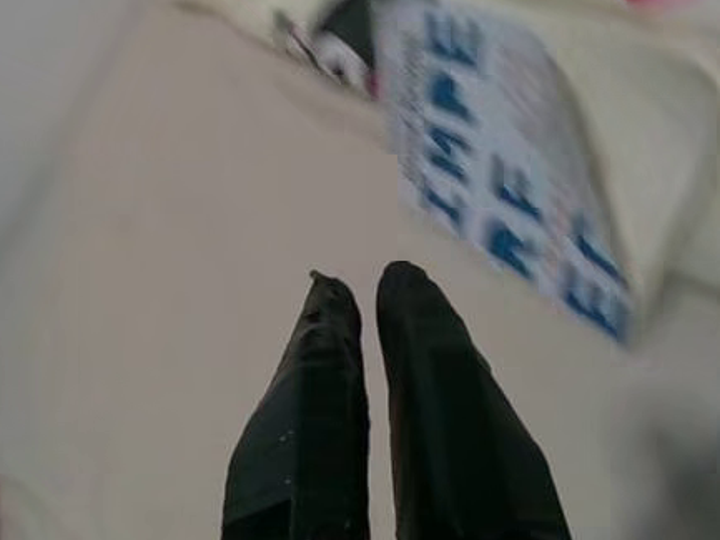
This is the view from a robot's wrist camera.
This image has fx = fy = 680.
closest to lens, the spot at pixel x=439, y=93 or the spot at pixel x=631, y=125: The spot at pixel x=631, y=125.
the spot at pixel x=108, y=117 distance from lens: 32 inches.
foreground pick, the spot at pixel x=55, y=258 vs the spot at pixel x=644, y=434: The spot at pixel x=644, y=434.
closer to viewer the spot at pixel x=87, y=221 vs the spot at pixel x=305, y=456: The spot at pixel x=305, y=456.
